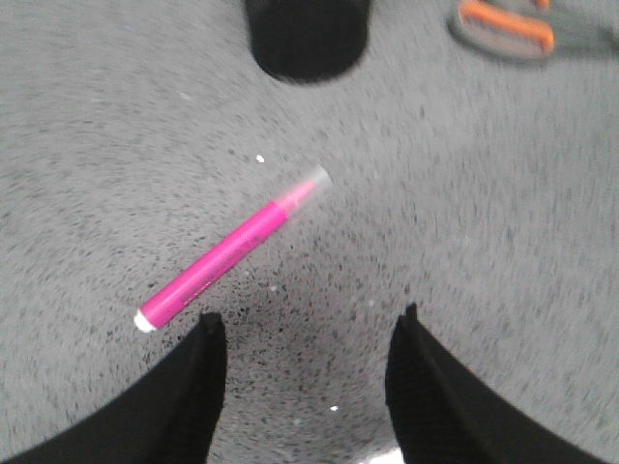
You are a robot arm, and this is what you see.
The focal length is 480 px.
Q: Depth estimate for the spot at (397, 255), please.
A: approximately 276 mm
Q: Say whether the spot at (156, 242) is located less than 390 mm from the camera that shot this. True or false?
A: true
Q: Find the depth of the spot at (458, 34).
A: approximately 328 mm
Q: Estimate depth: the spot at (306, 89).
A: approximately 315 mm
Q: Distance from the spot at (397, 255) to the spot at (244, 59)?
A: approximately 168 mm
